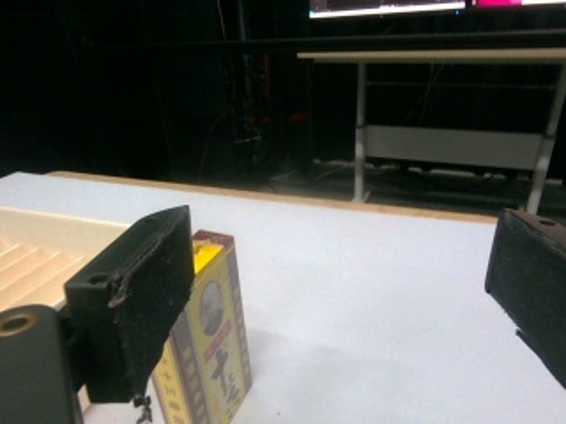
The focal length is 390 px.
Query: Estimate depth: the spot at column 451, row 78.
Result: The spot at column 451, row 78 sits about 1.52 m away.
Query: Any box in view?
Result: Yes.
